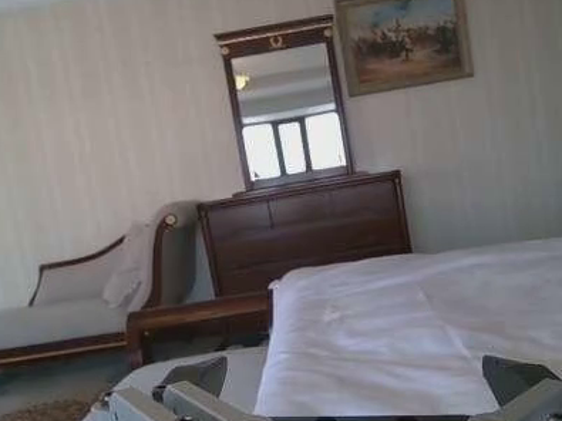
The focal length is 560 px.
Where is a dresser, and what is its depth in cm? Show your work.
Location: (261, 235)
Endpoints: (207, 251), (404, 211)
Size in pixels = sqrt((404 - 207)**2 + (251 - 211)**2) = 201 px
True size ~ 113.7 cm
Distance from the camera = focal length * true size / size in pixels = 560 * 113.7 / 201 = 316.8 cm
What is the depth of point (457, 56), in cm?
353.0
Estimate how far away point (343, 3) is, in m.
3.488
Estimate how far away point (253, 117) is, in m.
3.535
